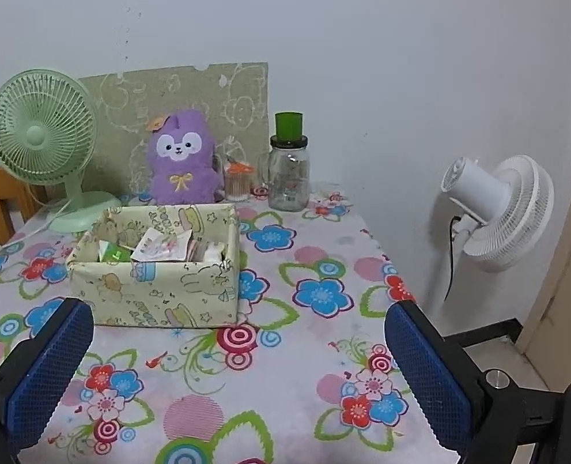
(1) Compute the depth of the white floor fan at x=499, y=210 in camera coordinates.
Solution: Looks like 71.1 cm.
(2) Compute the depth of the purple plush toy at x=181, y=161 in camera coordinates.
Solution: Looks like 65.7 cm.
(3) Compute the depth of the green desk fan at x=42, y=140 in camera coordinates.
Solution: Looks like 48.0 cm.
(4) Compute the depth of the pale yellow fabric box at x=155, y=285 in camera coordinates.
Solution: Looks like 36.9 cm.
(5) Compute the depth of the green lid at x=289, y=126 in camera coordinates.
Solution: Looks like 63.9 cm.
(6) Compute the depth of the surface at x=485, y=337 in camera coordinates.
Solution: Looks like 128.9 cm.
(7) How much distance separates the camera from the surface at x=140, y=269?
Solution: It's about 35.9 cm away.
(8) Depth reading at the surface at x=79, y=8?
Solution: Maybe 55.8 cm.
